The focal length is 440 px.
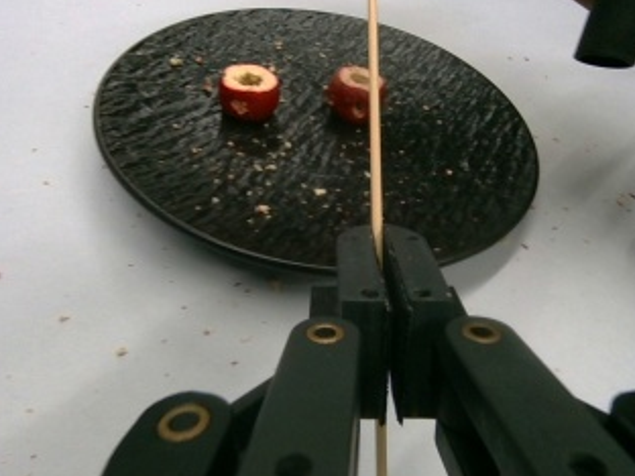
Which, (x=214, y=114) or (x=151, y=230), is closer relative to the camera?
(x=151, y=230)

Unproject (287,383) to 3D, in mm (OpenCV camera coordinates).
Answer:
(-4, 19, 58)

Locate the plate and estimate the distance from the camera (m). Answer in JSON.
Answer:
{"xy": [204, 188], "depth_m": 0.177}

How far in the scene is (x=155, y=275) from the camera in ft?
0.54

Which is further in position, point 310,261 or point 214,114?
point 214,114

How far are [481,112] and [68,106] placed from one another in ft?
0.70

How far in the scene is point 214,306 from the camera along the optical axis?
159 mm

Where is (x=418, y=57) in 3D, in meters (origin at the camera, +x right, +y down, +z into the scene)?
(0.062, -0.111, 0.270)

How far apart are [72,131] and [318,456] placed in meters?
0.21

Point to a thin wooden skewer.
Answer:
(373, 114)

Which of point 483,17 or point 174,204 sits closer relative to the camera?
point 174,204

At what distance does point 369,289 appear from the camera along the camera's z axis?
0.08 m

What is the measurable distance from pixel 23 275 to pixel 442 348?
0.15 meters

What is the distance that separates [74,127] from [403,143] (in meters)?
0.16

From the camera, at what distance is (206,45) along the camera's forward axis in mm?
247

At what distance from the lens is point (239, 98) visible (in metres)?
0.21

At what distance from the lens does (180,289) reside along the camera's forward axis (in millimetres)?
162

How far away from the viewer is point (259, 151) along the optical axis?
0.669ft

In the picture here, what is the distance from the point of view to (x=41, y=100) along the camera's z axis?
0.22 metres
